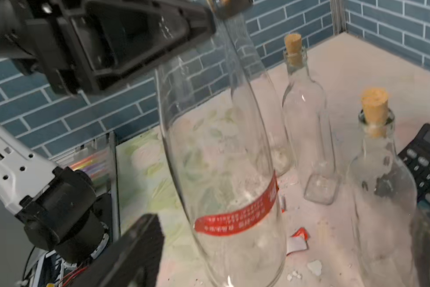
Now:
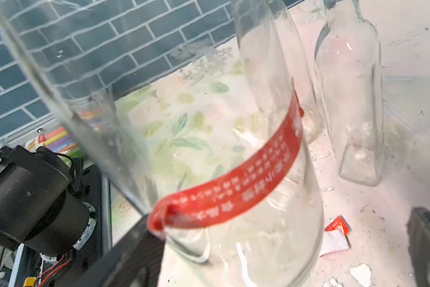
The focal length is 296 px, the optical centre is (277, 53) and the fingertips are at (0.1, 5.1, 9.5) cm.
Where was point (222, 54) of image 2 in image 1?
[217, 102]
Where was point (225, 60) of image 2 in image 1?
[219, 108]
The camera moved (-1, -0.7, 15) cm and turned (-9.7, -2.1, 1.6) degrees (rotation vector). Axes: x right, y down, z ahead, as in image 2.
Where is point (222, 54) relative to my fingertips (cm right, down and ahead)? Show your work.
In image 1: (217, 102)
Lens distortion: small
Corrected for the turn = (217, 102) rotated by (9.7, 2.1, -1.6) degrees = (230, 53)
Disparity in x = 230 - 222 = 8 px, too small to triangulate
Estimated depth ≈ 9.0 cm
Right of the camera = (x - centre x) * depth / focal length = (222 - 277) * 9.0 / 296 = -1.7 cm
Down from the camera = (y - centre y) * depth / focal length = (54 - 53) * 9.0 / 296 = 0.0 cm
From the fingertips = (right, down, depth) - fingertips = (-1.7, 0.0, 9.0) - (0.1, 5.1, 9.5) = (-1.8, -5.1, -0.5) cm
Is that point where the fingertips would close? no
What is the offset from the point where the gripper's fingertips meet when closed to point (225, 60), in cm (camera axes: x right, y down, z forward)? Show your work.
In image 1: (219, 108)
Lens distortion: small
Corrected for the turn = (219, 108) rotated by (9.7, 2.1, -1.6) degrees = (232, 58)
Disparity in x = 232 - 225 = 7 px, too small to triangulate
Estimated depth ≈ 9.1 cm
Right of the camera = (x - centre x) * depth / focal length = (225 - 277) * 9.1 / 296 = -1.6 cm
Down from the camera = (y - centre y) * depth / focal length = (60 - 53) * 9.1 / 296 = 0.2 cm
From the fingertips = (right, down, depth) - fingertips = (-1.6, 0.2, 9.1) - (0.1, 5.1, 9.5) = (-1.7, -4.9, -0.4) cm
Is that point where the fingertips would close? no
